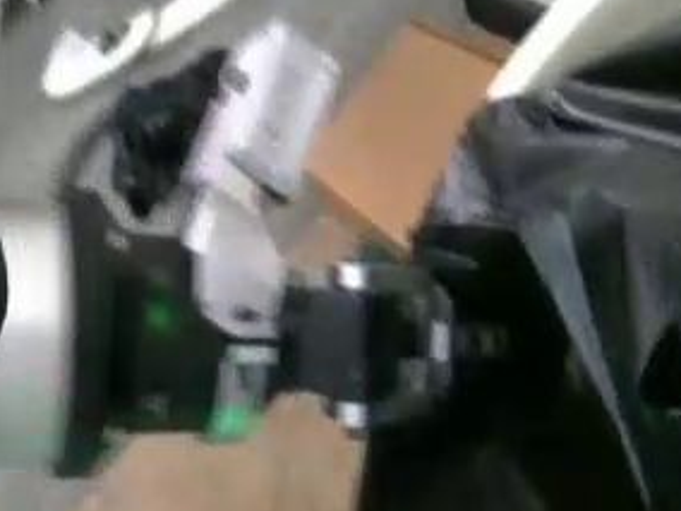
Give me the range from the camera to the point at <53, 502>. Give it in cm.
The point at <53, 502> sits about 90.1 cm away.
How far is the point at <188, 92> away from the point at <154, 49>? Give it in cm.
Roughly 23.2 cm in a straight line.
i need the depth for the point at <154, 49>
Give it in cm.
Its depth is about 126.1 cm.
